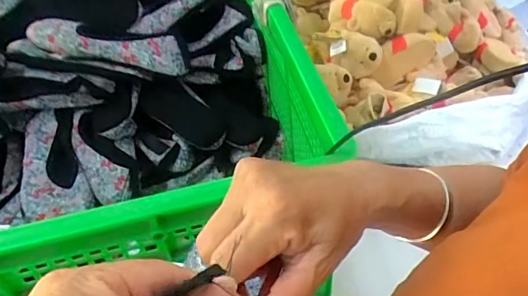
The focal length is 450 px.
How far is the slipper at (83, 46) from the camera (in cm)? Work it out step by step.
Edges: (25, 33), (183, 57)
Physical size across the view ≈ 27.8 cm
Size in pixels = √((183 - 25)² + (57 - 33)²) = 160 px
Distance from the camera = focal length × physical size / size in pixels = 450 × 27.8 / 160 = 78.2 cm
